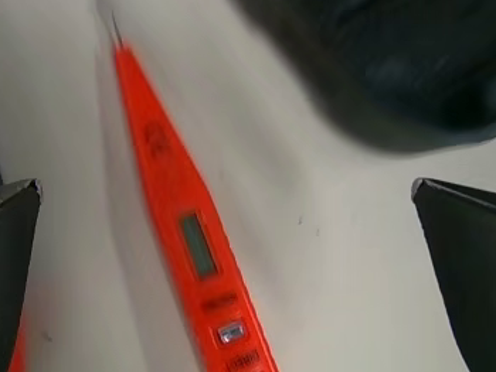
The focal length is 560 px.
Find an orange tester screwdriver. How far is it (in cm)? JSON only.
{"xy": [227, 331], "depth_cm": 13.9}
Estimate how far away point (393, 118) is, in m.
0.151
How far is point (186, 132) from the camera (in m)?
0.151
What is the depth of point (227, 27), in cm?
15.7
